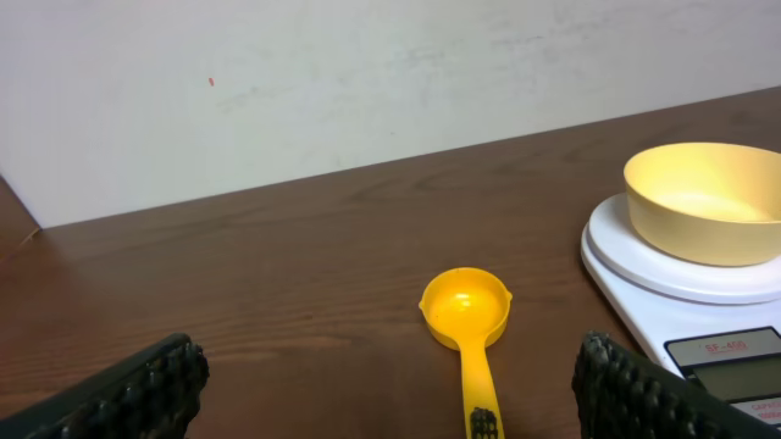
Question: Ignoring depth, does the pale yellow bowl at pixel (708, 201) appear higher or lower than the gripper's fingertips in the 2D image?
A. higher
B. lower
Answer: A.

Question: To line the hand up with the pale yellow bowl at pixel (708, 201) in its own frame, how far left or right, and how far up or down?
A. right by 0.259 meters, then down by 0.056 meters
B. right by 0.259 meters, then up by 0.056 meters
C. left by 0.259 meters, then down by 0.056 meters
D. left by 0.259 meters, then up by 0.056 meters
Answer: A.

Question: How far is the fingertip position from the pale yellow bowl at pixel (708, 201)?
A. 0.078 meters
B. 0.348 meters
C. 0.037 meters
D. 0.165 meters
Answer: B.

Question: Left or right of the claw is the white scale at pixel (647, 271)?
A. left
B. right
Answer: B.

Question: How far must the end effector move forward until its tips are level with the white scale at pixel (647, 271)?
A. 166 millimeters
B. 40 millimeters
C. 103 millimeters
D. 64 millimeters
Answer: A.

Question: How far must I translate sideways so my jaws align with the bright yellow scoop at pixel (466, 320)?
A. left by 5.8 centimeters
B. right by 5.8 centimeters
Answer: B.

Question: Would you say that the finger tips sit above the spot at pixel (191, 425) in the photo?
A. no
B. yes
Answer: B.

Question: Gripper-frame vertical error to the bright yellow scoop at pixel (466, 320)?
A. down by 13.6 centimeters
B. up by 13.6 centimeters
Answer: A.

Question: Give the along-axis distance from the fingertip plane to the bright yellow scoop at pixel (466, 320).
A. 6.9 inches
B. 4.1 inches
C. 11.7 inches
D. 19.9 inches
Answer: A.

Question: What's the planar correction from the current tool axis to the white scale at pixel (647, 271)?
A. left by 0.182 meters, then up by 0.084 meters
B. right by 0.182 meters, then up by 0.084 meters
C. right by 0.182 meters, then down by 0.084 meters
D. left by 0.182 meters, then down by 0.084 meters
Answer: C.

